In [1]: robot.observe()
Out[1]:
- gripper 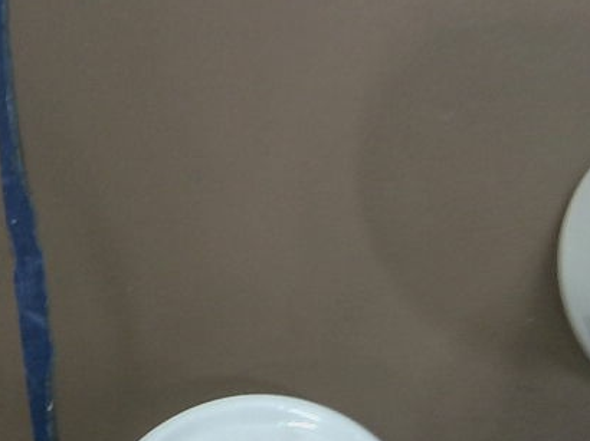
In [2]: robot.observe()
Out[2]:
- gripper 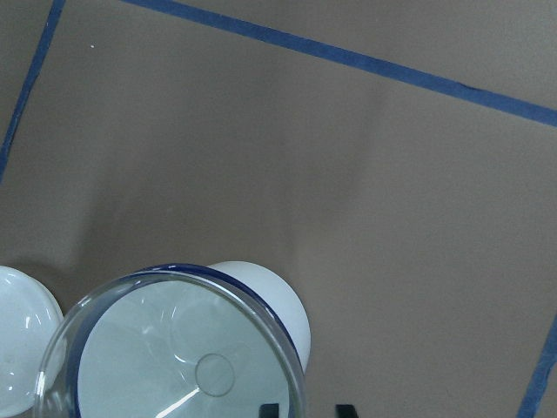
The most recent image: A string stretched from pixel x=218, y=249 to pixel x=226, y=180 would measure 4.7 centimeters.
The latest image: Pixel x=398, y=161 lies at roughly 25.8 centimeters from the camera.
